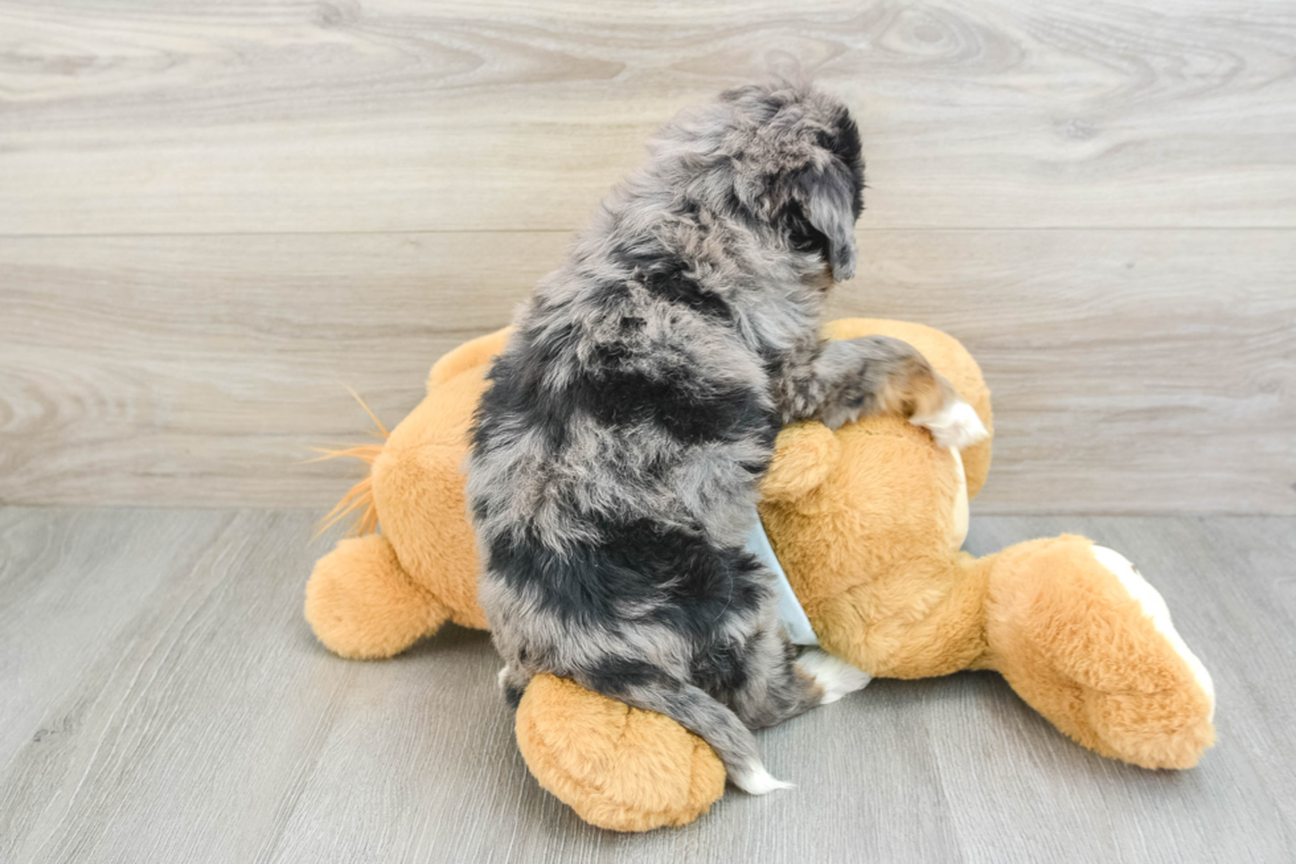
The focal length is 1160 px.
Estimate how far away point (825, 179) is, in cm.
51.2
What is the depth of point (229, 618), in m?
0.66
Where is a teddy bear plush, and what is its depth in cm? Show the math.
Pixel: (835, 564)
Endpoints: (319, 564), (1178, 637)
Apparent size = √((1178 − 319)² + (637 − 564)²) = 862 px
Actual size ≈ 40.0 cm
Distance from the camera = focal length × actual size ÷ apparent size = 1160 × 40.0 ÷ 862 = 53.8 cm
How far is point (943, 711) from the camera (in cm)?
56.3
